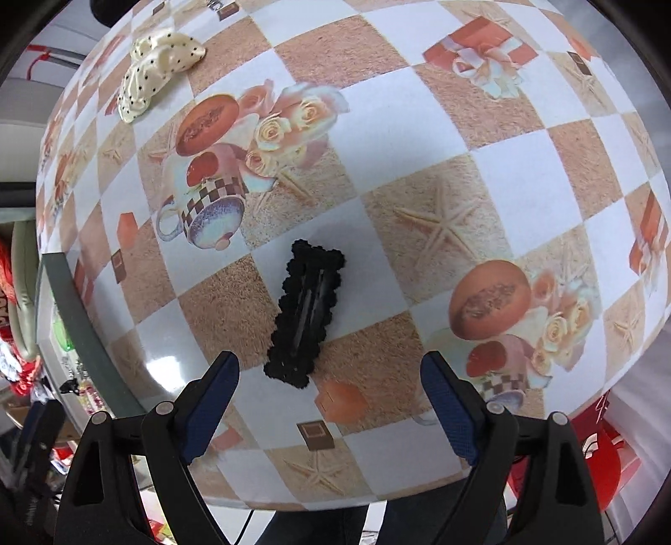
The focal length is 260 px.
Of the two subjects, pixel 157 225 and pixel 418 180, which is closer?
pixel 418 180

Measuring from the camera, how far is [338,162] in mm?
123

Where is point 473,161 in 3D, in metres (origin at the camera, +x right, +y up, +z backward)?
(0.077, 0.067, -0.110)

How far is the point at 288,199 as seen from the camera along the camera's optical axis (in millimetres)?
131

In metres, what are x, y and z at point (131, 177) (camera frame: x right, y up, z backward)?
(-0.161, 0.089, -0.150)

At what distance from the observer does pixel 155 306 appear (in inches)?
6.35

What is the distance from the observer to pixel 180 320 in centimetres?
15.8

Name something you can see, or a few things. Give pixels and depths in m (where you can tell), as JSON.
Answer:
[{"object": "black scalloped hair clip", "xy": [306, 315], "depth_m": 0.130}, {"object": "cream polka-dot scrunchie", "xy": [155, 71]}]

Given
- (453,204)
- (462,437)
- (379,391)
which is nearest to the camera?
(462,437)

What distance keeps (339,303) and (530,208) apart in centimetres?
12.3

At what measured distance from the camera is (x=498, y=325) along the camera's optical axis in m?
0.121

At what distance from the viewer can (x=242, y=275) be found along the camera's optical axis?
14.3 centimetres

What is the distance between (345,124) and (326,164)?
0.084ft

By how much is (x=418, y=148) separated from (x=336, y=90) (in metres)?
0.058

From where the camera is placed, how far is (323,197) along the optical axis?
0.128m

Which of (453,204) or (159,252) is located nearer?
(453,204)

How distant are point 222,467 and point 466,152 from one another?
300mm

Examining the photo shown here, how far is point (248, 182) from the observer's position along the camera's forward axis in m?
0.134
